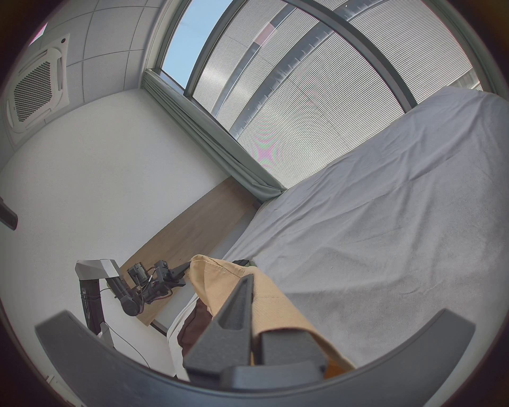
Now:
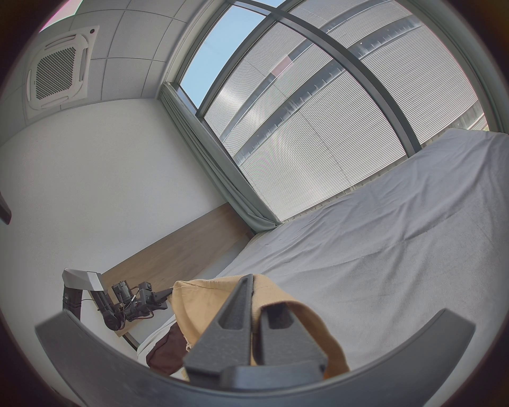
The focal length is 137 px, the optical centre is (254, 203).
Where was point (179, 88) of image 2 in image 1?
[161, 72]
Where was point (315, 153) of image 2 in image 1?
[312, 115]
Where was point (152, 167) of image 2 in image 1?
[149, 154]
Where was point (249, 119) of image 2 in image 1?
[238, 93]
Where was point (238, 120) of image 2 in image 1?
[229, 93]
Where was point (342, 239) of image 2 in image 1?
[350, 190]
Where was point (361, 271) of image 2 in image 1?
[373, 212]
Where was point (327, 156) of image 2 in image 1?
[324, 117]
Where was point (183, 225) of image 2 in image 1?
[191, 205]
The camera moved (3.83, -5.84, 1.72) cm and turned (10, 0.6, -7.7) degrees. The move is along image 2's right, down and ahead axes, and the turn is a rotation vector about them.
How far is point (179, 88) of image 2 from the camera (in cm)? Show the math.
Same point in image 1: (161, 72)
Lens distortion: too large to triangulate
Estimated depth ≈ 157.0 cm
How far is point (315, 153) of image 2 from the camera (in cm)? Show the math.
Same point in image 1: (312, 115)
Lens distortion: too large to triangulate
Estimated depth ≈ 101.9 cm
